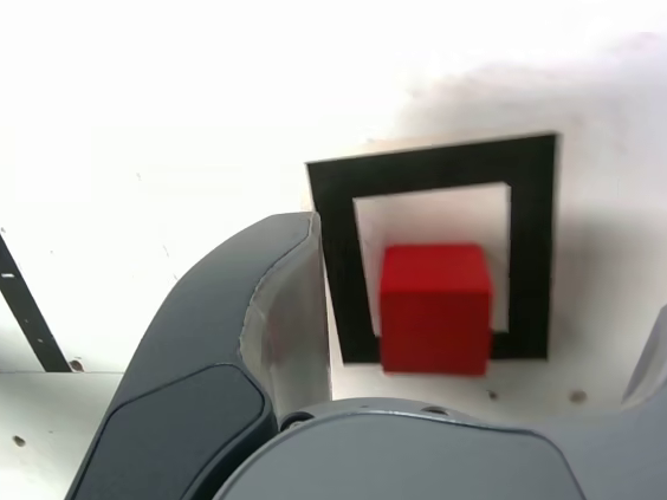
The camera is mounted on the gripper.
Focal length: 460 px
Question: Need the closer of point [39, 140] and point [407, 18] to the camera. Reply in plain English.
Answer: Depth-wise, of point [39, 140] and point [407, 18], the nearer is point [407, 18].

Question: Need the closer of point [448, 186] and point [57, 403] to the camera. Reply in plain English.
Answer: Depth-wise, of point [448, 186] and point [57, 403], the nearer is point [448, 186].

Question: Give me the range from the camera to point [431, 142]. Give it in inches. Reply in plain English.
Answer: Point [431, 142] appears at a camera distance of 7.2 inches.

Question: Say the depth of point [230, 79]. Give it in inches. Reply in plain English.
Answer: In this image, the depth of point [230, 79] is roughly 7.2 inches.

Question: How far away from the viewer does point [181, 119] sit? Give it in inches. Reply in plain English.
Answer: The distance between the lens and point [181, 119] is 7.6 inches.

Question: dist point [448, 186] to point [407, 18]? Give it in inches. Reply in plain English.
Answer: Measured point to point, point [448, 186] and point [407, 18] are 2.5 inches apart.

